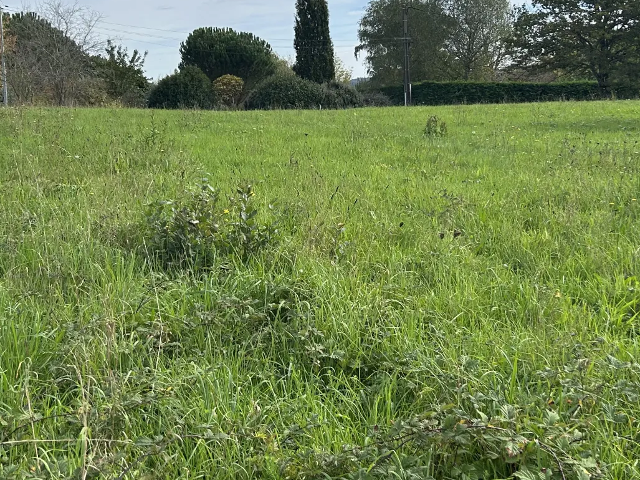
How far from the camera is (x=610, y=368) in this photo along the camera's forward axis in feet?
9.62

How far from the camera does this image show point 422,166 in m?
8.63

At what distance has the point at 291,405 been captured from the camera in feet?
9.04

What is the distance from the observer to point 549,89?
37.8m

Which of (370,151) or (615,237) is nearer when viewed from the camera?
(615,237)

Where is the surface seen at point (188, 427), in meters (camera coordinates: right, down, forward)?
(-0.50, 0.70, 2.53)

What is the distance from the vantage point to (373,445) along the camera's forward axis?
2.38m

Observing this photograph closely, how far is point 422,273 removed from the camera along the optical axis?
14.1ft

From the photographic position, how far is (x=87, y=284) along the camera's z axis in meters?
3.83

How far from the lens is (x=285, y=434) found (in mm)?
2493

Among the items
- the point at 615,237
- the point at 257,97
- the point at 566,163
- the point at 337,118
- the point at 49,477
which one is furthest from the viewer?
the point at 257,97

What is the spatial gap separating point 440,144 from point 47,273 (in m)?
8.35

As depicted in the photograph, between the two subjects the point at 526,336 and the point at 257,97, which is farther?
the point at 257,97

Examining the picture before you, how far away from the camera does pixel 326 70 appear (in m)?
46.6

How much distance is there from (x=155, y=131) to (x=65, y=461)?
945 centimetres

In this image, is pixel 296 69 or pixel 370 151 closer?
pixel 370 151

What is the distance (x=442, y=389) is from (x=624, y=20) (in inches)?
1969

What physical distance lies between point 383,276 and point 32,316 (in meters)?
2.09

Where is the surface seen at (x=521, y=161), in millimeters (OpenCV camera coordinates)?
(2751, -1089, 8977)

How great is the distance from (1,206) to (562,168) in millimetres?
6305

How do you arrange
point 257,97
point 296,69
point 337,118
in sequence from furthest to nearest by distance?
point 296,69 → point 257,97 → point 337,118

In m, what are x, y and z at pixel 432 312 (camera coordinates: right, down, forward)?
(0.60, 0.38, 3.63)

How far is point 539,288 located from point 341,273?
1.16 m
